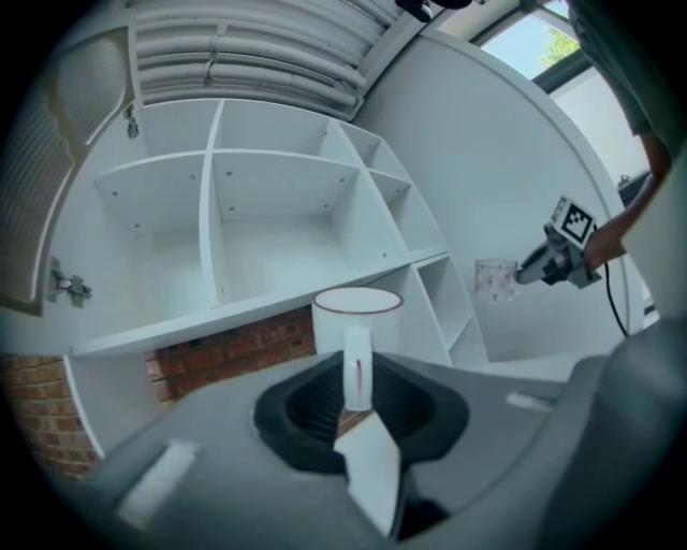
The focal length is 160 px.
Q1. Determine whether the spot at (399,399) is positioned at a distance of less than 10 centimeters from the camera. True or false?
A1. True.

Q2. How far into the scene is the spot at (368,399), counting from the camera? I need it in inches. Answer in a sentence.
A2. Looking through the camera, the spot at (368,399) is about 3.6 inches away.

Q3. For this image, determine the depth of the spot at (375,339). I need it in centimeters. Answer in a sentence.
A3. Along the camera's viewing axis, the spot at (375,339) is 11.3 centimeters out.

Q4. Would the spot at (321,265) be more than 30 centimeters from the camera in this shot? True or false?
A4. True.

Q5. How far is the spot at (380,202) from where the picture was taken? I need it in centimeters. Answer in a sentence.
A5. The spot at (380,202) sits 42.7 centimeters from the camera.

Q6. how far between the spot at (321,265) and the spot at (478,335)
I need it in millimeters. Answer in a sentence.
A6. Measured in 3D, the distance from the spot at (321,265) to the spot at (478,335) is 653 millimeters.

